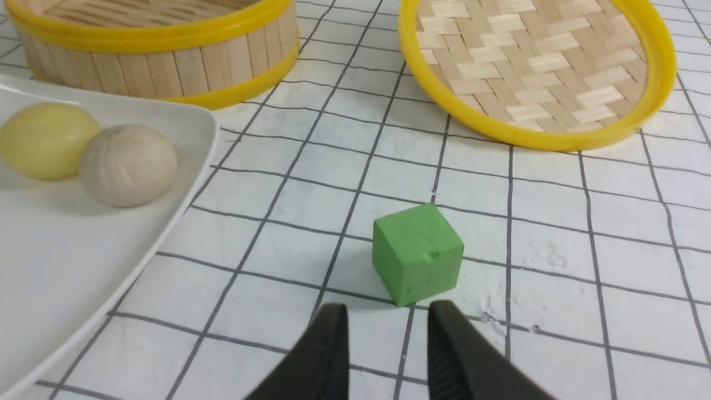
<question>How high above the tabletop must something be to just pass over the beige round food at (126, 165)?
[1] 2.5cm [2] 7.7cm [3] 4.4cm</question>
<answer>3</answer>
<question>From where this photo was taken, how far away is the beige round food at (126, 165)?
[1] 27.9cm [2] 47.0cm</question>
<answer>1</answer>
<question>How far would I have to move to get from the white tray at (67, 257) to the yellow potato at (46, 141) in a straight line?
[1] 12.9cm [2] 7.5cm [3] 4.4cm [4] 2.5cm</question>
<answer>2</answer>
